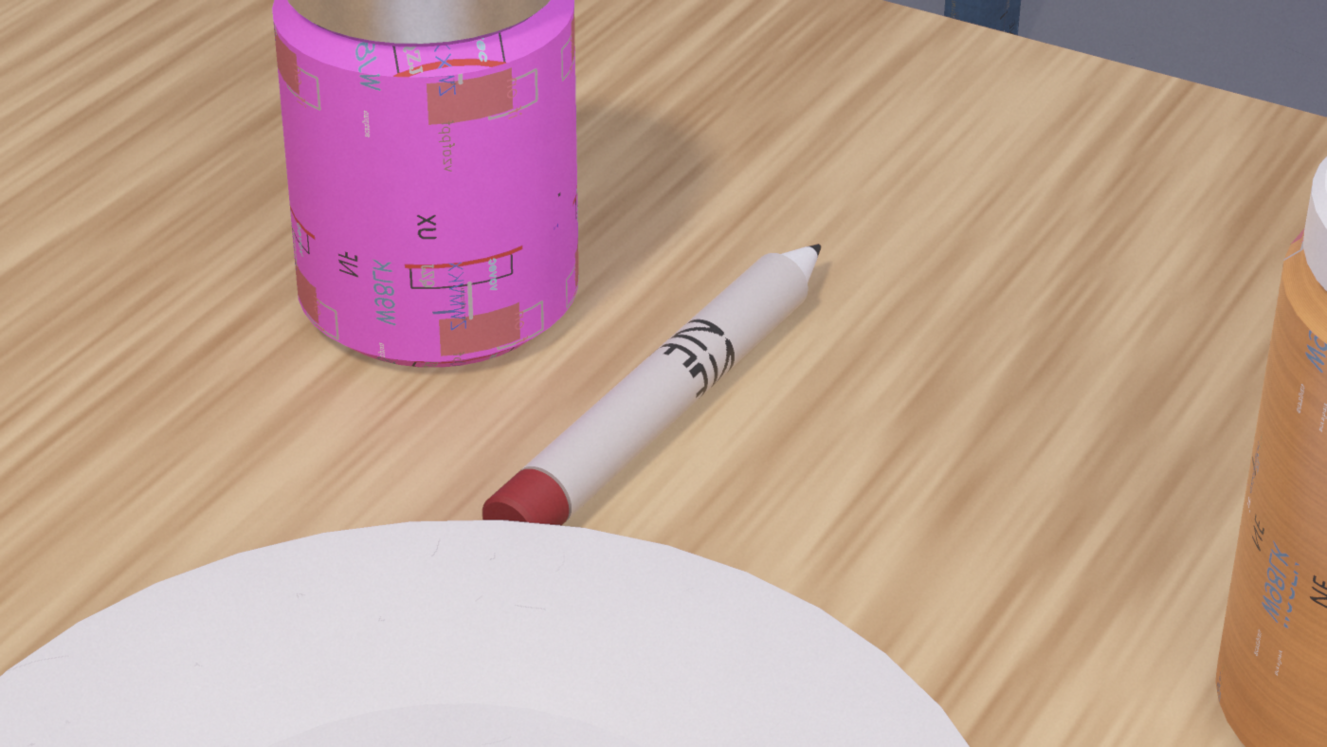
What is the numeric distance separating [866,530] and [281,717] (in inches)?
5.52

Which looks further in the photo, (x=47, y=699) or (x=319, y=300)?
(x=319, y=300)

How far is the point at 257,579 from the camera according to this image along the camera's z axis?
1.852ft

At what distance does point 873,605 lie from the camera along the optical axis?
1.904ft

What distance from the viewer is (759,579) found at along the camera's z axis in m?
0.564

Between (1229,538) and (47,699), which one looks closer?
(47,699)

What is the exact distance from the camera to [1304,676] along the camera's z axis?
513 mm

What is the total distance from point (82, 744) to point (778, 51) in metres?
0.338

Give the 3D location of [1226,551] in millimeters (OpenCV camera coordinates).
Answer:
(125, 39, 596)

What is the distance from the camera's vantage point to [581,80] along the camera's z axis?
76.8cm

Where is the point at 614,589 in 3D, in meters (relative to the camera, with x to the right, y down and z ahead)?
(-0.010, 0.045, 0.564)

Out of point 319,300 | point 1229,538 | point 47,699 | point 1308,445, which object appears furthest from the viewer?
point 319,300

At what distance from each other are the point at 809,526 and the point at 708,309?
0.070m

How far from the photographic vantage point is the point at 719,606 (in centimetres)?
55.9

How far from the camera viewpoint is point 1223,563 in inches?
23.32

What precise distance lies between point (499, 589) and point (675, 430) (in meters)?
0.082

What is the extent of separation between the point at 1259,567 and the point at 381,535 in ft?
0.605

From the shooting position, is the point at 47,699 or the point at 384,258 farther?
the point at 384,258

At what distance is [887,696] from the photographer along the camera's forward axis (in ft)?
1.757

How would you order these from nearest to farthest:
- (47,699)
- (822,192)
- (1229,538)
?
(47,699)
(1229,538)
(822,192)

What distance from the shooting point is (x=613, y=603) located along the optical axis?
1.843ft

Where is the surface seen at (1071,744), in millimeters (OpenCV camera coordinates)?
(83, 75, 545)

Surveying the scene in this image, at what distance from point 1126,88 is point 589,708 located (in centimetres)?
30.3
